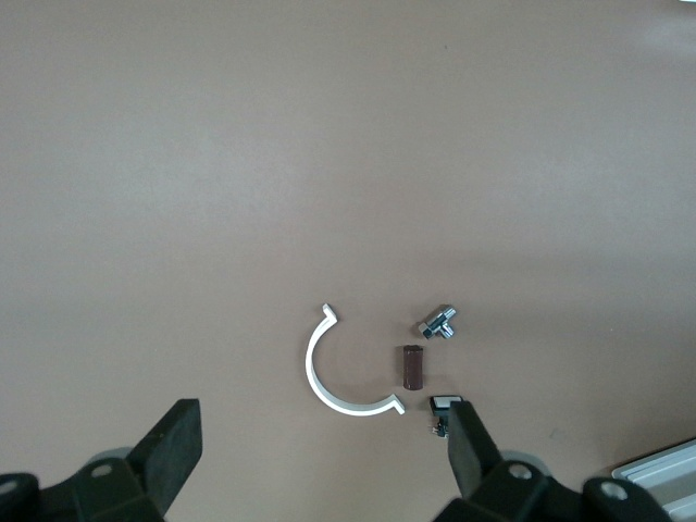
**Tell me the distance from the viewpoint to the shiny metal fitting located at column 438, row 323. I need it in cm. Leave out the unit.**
62.1

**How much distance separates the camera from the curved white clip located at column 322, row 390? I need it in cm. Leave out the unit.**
63.5

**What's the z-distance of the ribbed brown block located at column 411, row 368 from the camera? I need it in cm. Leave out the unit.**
62.0

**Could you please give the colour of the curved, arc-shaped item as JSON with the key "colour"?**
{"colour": "white"}

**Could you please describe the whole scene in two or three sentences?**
A few small items lie on a plain greyish-beige surface: a curved white piece, a short dark brown piece, a shiny metal fitting and a small dark and silvery part. Two black gripper fingers reach in from the bottom edge, and one of them partly hides the dark and silvery part. Part of a pale grey object shows at the lower right.

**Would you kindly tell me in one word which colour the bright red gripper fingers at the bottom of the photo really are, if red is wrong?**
Black

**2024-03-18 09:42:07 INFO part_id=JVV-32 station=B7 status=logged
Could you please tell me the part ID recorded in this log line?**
It is JVV-32.

